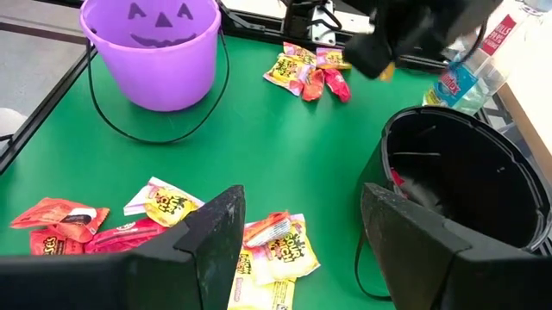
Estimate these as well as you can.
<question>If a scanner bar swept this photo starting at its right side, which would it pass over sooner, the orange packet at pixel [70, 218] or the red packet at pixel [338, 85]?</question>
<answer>the red packet</answer>
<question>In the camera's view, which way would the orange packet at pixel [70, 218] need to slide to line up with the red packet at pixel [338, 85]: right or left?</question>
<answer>right</answer>
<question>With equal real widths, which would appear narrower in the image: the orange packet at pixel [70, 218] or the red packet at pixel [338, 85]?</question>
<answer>the red packet</answer>
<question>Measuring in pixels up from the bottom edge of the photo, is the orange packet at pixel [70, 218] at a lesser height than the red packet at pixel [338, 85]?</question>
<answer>yes</answer>
